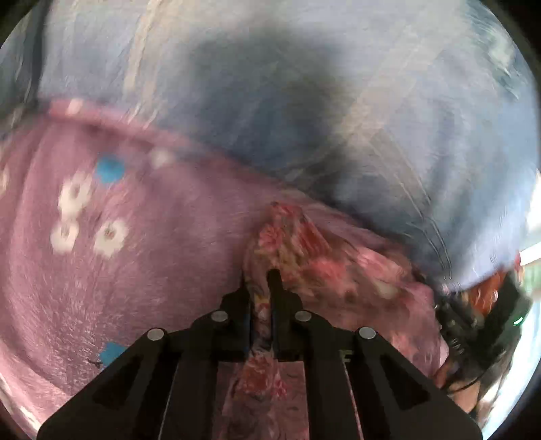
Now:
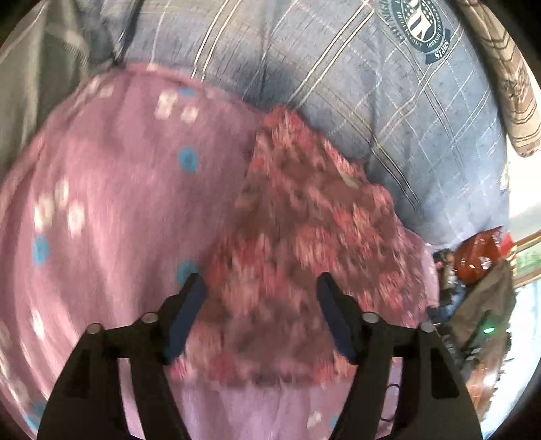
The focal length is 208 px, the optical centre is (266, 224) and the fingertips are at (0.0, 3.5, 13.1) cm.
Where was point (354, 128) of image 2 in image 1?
[406, 201]
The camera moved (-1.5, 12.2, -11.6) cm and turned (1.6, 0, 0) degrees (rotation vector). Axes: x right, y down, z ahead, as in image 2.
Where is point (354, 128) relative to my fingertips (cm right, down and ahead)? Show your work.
In image 1: (406, 201)
Lens distortion: too large to triangulate
Depth by eye ≈ 25.3 cm
Right of the camera ≈ 12.4 cm
Down from the camera ≈ -13.6 cm
From the fingertips = (right, down, depth) - fingertips = (12.4, -13.6, 25.3) - (0.0, 3.5, 13.1) = (12.4, -17.1, 12.2) cm
Between the fingers? no
